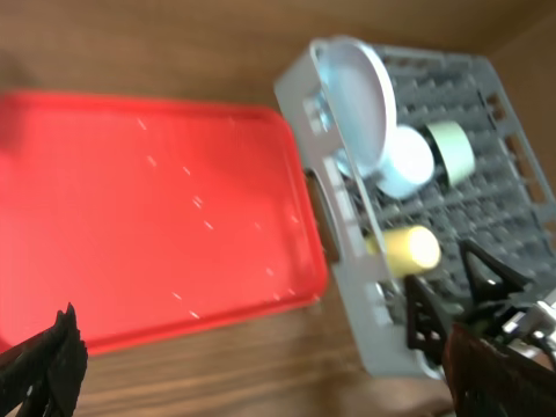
A string stretched from the spot at (150, 116) to the spot at (485, 256) would measure 44.5 cm.
Looking through the camera, the spot at (150, 116) is about 49.7 cm away.
The distance from the camera to the spot at (437, 107) is 75.0 cm.
The spot at (466, 151) lies at roughly 61.8 cm from the camera.
The spot at (548, 344) sits 32.4 cm from the camera.
The depth offset of the spot at (286, 158) relative to the spot at (485, 256) is 16.0 cm.
